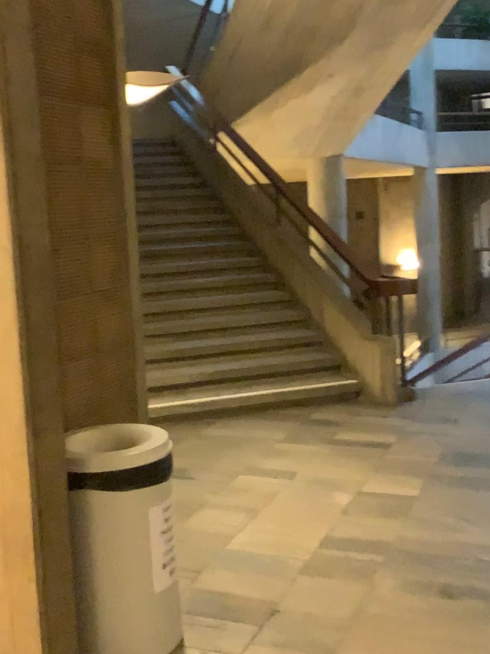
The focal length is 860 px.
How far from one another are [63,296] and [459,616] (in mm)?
1945

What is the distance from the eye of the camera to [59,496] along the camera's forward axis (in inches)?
103

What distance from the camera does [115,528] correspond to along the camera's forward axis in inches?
114

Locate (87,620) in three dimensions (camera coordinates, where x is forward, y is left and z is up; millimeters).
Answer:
(2889, 526, -976)

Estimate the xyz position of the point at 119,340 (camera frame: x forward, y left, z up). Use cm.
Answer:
(363, 53, -6)

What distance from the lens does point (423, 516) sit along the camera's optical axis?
4.11m

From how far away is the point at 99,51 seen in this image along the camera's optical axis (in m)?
3.49

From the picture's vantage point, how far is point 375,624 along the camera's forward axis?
3.12 metres

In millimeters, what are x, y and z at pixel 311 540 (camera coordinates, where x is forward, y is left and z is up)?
(3889, -294, -946)

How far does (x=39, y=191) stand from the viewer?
8.31 feet

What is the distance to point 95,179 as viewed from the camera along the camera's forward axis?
3515mm

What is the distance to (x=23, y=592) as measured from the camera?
260cm

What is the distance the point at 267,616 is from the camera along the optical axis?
3.21 meters
